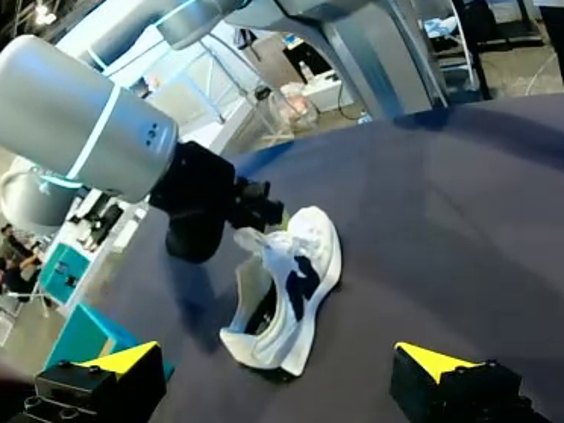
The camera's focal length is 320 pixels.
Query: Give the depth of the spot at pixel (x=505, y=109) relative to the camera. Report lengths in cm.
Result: The scene depth at the spot at pixel (x=505, y=109) is 49.1 centimetres.
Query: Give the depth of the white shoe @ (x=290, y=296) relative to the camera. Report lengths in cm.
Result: The scene depth at the white shoe @ (x=290, y=296) is 42.6 centimetres.
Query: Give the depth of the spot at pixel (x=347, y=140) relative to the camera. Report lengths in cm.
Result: The scene depth at the spot at pixel (x=347, y=140) is 72.5 centimetres.
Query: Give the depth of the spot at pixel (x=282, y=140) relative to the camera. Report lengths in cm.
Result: The scene depth at the spot at pixel (x=282, y=140) is 277.1 centimetres.
